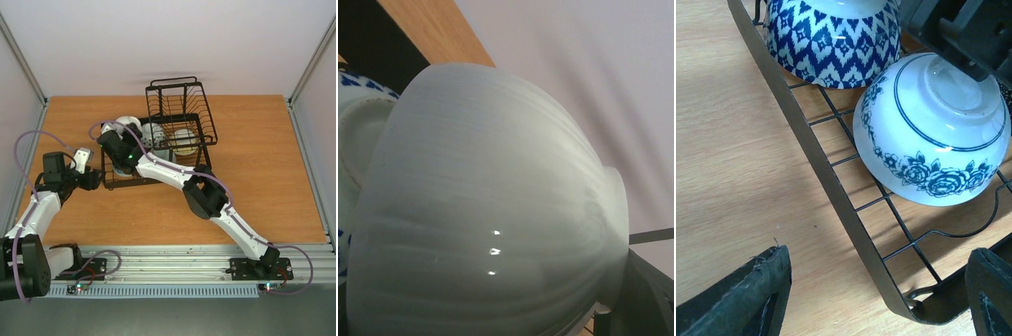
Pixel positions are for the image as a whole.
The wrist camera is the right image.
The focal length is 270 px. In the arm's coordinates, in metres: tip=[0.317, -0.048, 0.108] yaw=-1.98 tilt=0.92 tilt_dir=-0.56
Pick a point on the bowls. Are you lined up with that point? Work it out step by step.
Bowls: pixel (934, 133)
Where the gripper would land if lowered straight down: (849, 279)
Gap right in the image: about 0.037 m
Gap up in the image: about 0.074 m
Image right, in the arm's axes = (cos(yaw), sin(yaw)) = (cos(-1.98), sin(-1.98)) = (-0.398, -0.917)
Image up, in the arm's axes = (-sin(yaw), cos(yaw)) = (0.917, -0.398)
Move = gap right * image right + gap up * image up = 0.037 * (-0.398, -0.917) + 0.074 * (0.917, -0.398) = (0.053, -0.063) m
New position = tip + move = (0.317, -0.048) + (0.053, -0.063) = (0.370, -0.111) m
Distance to move = sqrt(0.053^2 + (-0.063)^2) = 0.082 m
Lined up (within 0.02 m)? 0.082 >= 0.02, so no
